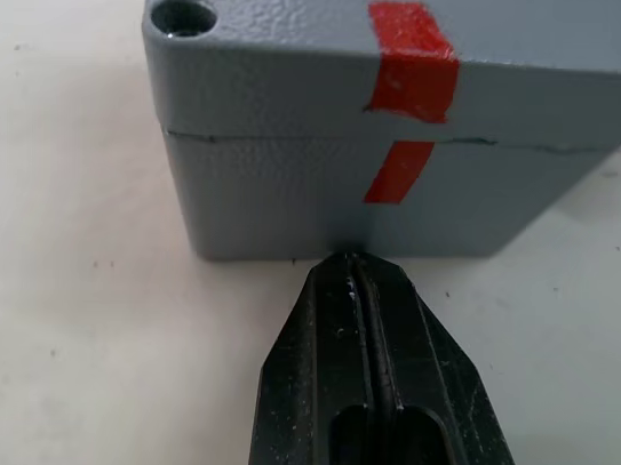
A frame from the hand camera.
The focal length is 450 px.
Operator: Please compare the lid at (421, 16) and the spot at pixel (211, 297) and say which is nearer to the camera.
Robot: The lid at (421, 16)
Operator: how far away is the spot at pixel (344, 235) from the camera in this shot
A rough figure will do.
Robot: 93 mm
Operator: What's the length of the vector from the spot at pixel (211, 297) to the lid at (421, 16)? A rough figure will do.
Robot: 66 mm
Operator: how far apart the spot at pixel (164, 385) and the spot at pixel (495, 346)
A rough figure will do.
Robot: 69 mm
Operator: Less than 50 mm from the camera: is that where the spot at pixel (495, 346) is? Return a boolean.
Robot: False
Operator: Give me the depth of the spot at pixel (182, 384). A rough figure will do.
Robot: 86 mm
